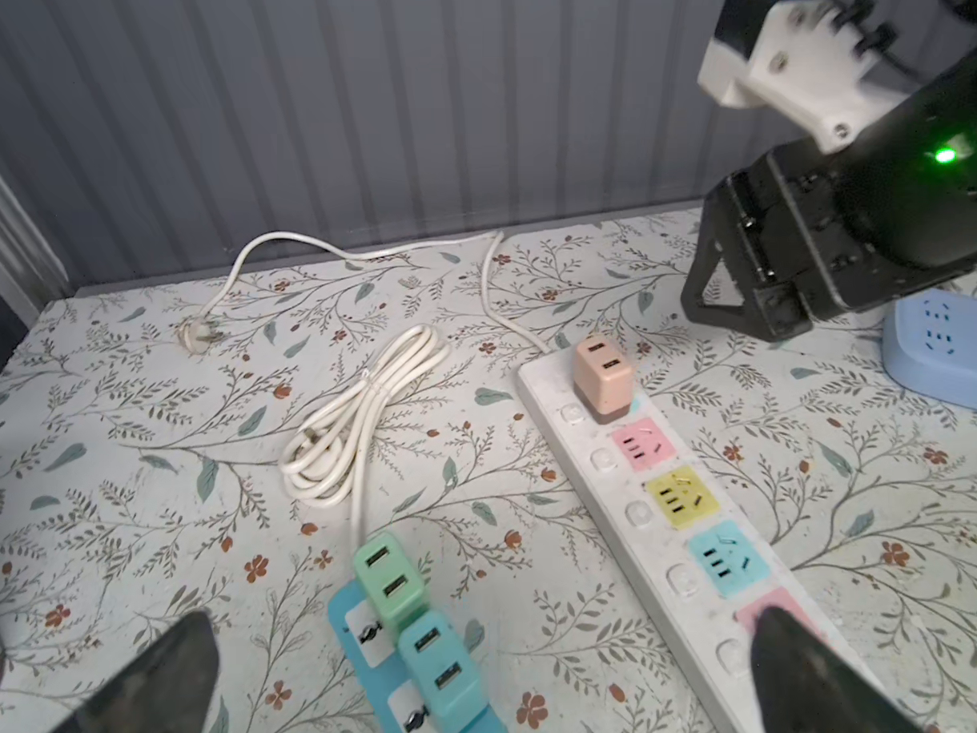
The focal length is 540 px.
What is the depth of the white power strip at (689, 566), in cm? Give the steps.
True span ~ 8.2 cm
Edges: (639, 597), (755, 527)
Apparent span = sqrt((755 - 639)**2 + (597 - 527)**2) = 135 px
Distance from the camera = focal length * true span / apparent span = 540 * 8.2 / 135 = 32.8 cm
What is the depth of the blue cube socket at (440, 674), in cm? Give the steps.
True span ~ 2.6 cm
Edges: (417, 685), (471, 660)
Apparent span = sqrt((471 - 417)**2 + (685 - 660)**2) = 60 px
Distance from the camera = focal length * true span / apparent span = 540 * 2.6 / 60 = 23.4 cm
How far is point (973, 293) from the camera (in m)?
0.491
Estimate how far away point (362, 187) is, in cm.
60.9
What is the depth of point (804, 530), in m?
0.354
